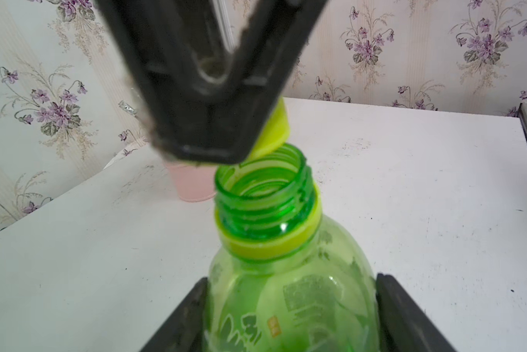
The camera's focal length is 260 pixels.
Estimate the straight-line distance from the gripper tips to the pink pen cup at (193, 194).
(a) 0.718 m (b) 0.338 m
(b)
